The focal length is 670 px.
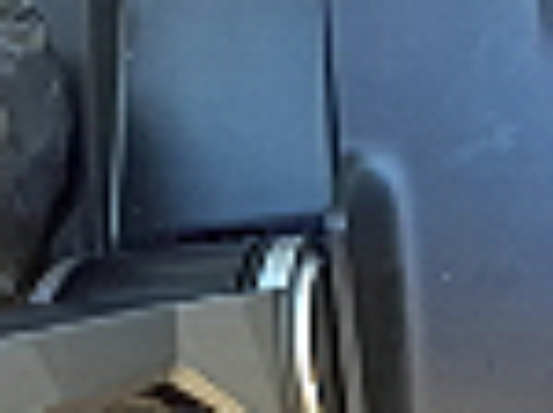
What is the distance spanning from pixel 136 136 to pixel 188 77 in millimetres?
63

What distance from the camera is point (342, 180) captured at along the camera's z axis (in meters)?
0.421

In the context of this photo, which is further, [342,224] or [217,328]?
[342,224]

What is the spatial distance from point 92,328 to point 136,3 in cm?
39.6

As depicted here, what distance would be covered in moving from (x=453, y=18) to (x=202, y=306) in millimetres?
249

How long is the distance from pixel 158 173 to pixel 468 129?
24.0cm

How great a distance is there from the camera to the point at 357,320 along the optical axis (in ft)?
1.271

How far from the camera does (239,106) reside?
0.504 meters

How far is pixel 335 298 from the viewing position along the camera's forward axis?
0.376 m

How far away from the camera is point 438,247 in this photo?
39.8 cm

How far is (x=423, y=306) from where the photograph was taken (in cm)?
39.3

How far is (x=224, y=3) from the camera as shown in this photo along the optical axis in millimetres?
520

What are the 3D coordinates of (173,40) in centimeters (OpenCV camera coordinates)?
(-8.3, -13.3, 53.3)

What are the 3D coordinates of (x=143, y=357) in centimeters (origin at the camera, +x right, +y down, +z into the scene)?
(-4.9, 5.5, 24.0)

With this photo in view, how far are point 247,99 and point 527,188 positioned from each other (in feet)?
0.694

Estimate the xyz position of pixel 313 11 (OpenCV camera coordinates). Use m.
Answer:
(0.026, -0.140, 0.484)

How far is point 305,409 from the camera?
339mm

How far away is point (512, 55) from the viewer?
1.322ft

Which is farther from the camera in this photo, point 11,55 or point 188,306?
point 11,55

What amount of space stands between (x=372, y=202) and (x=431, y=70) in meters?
0.090

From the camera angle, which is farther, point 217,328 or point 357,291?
point 357,291
